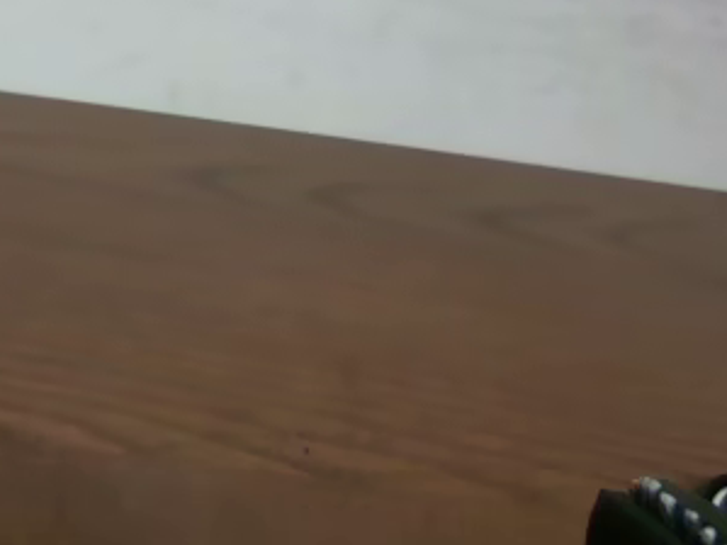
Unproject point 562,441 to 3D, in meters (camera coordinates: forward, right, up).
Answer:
(0.376, 0.087, -0.076)

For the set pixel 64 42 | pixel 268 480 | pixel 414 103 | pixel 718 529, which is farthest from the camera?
pixel 414 103

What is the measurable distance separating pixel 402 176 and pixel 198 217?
0.171 metres

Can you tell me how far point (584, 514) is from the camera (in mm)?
342

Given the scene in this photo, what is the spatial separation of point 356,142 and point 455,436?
31.1 centimetres

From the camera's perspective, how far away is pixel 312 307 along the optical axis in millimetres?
419

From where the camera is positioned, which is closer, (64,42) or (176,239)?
(176,239)

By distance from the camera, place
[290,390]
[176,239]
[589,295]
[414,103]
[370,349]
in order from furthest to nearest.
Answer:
1. [414,103]
2. [589,295]
3. [176,239]
4. [370,349]
5. [290,390]

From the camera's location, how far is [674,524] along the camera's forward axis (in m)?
0.087

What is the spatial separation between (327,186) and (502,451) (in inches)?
9.48

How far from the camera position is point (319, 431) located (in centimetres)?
34.4

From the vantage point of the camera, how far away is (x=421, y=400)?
0.377m

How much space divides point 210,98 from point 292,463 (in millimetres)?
344

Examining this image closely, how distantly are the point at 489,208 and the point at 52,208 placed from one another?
0.960 ft

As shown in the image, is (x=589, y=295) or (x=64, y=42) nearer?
(x=589, y=295)

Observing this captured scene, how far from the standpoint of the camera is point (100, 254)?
41.7 cm

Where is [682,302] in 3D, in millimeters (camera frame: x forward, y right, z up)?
(509, 187, -18)

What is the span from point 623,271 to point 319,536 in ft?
1.001

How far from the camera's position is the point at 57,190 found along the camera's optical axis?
46.0 cm

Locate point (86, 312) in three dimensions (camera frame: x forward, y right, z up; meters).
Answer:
(0.373, -0.136, -0.020)

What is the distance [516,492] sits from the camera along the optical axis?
0.343m

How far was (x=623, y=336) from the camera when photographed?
46.0 centimetres
